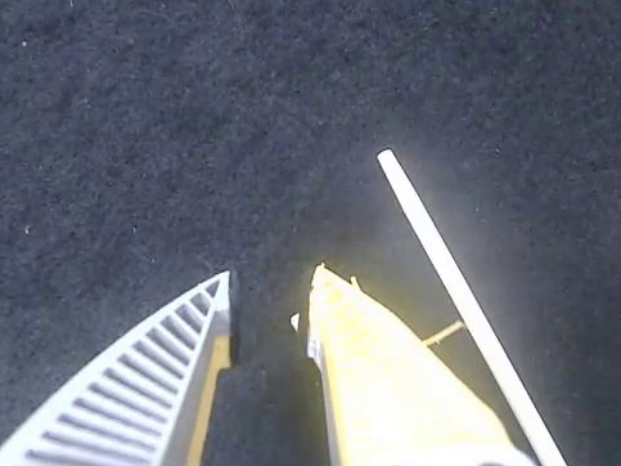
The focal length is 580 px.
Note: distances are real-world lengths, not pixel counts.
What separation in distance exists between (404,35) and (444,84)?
0.022m

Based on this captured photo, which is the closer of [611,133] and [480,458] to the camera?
[480,458]

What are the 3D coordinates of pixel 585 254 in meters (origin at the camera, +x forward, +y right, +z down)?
(0.188, 0.088, 0.007)

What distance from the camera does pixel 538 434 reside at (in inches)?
6.82

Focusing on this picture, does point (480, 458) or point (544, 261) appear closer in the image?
point (480, 458)

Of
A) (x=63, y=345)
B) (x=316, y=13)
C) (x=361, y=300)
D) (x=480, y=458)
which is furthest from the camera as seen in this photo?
(x=316, y=13)

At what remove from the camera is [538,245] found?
0.614 ft

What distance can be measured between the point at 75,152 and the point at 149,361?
0.098 metres

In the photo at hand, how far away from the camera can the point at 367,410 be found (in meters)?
0.094

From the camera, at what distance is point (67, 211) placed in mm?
172

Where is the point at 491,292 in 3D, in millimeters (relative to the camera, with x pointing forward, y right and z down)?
(182, 56, 19)

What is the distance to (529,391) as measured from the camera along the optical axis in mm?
176

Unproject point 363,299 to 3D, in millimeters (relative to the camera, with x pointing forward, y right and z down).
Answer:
(128, 12, 15)

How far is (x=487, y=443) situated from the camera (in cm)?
8.5

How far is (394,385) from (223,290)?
4.5 cm

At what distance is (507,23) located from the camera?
0.204 metres

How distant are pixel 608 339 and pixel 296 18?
14.4cm

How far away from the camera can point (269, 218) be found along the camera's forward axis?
179 mm

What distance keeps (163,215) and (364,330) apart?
84 millimetres

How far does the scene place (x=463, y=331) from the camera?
178mm

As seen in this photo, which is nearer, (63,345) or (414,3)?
(63,345)

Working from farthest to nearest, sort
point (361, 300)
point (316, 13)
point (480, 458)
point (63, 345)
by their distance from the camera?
point (316, 13) > point (63, 345) > point (361, 300) > point (480, 458)

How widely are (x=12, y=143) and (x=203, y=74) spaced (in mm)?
62
